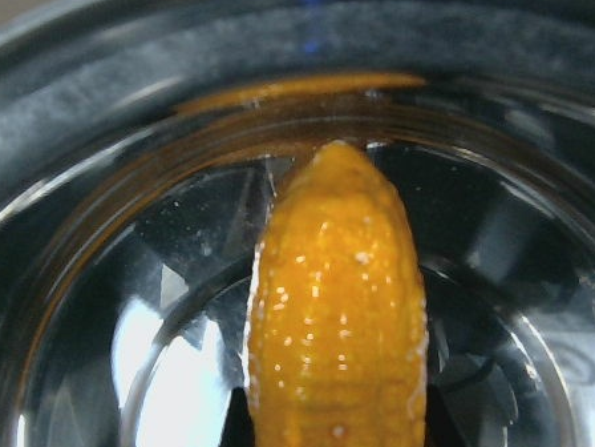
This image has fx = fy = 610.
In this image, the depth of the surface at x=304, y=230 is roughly 0.138 m.
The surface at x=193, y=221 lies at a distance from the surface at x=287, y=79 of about 0.092 m.
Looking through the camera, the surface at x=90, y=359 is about 0.232 m away.
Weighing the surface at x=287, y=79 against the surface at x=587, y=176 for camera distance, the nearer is the surface at x=287, y=79.
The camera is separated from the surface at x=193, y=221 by 0.229 m.
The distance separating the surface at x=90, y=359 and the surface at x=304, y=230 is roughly 0.133 m.
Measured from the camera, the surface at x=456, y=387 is 0.218 m away.
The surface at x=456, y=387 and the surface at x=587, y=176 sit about 0.084 m from each other.
